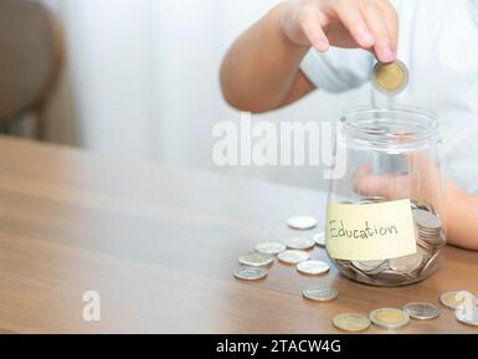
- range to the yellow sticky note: 0.894 m
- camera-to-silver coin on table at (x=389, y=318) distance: 0.867 m
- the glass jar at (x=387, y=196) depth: 0.928 m
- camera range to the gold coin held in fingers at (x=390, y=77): 0.948 m
